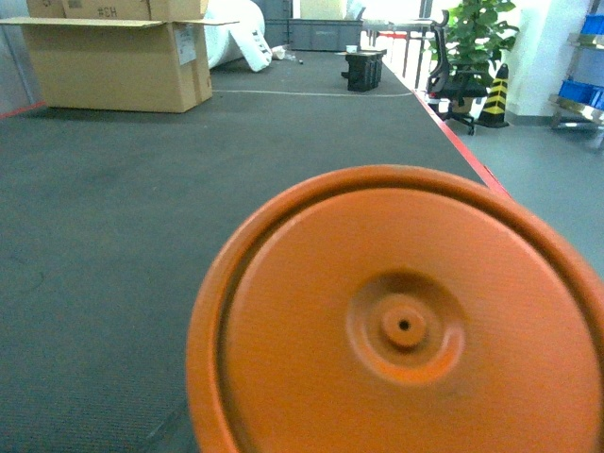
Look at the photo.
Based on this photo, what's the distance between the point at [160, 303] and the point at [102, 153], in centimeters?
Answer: about 58.1 centimeters
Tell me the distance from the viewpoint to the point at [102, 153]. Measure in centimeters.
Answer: about 85.2 centimeters
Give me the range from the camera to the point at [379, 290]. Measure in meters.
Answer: about 0.090 meters
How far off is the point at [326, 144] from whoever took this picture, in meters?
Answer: about 0.929 meters
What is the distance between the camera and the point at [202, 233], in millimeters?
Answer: about 560 millimeters
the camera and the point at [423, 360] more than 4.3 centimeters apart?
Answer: yes
